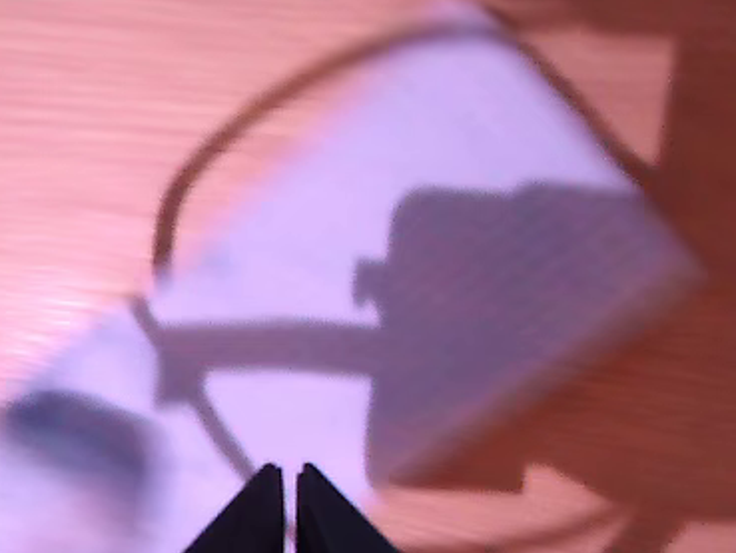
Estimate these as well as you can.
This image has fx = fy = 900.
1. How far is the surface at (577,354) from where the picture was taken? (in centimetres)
approx. 19.3 cm
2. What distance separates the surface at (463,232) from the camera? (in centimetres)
approx. 18.9 cm
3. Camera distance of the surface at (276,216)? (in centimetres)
approx. 18.8 cm
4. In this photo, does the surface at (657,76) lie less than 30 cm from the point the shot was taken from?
yes
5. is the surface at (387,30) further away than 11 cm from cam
yes
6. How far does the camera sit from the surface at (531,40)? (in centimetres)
approx. 18.7 cm
